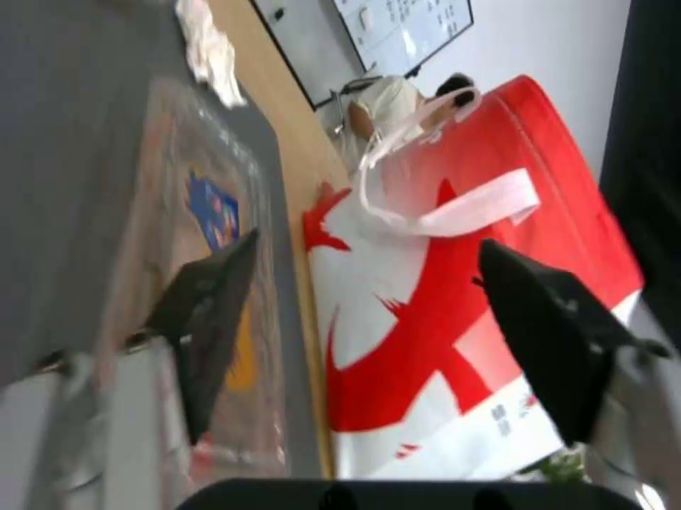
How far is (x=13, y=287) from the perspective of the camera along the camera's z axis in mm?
143

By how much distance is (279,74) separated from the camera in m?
0.617

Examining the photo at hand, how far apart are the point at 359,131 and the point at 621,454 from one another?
6.215 ft

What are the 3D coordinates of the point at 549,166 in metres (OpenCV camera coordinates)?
(0.156, -0.050, 0.254)

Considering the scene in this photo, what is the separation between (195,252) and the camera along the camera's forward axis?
24.9cm

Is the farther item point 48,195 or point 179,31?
point 179,31

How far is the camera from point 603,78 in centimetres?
354.9

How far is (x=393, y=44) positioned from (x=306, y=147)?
275.9 cm

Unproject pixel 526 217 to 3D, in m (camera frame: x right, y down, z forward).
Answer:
(0.139, -0.022, 0.257)

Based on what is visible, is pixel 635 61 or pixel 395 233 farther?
pixel 635 61

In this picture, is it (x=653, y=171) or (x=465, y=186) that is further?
(x=653, y=171)

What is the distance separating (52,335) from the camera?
0.150 m

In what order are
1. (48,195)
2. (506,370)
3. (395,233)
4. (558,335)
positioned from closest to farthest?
(558,335), (48,195), (506,370), (395,233)

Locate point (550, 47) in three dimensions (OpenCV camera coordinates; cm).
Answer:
(197.7, -148.1, 321.0)

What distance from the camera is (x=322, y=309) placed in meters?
0.389

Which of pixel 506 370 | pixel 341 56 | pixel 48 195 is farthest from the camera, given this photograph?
pixel 341 56

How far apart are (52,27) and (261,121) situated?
0.261 metres

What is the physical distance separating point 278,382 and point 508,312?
21.0cm

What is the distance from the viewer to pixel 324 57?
311.4 cm

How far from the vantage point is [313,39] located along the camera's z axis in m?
2.989

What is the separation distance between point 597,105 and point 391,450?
4.649 m

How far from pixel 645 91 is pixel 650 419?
4423 millimetres

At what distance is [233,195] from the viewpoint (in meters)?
0.327
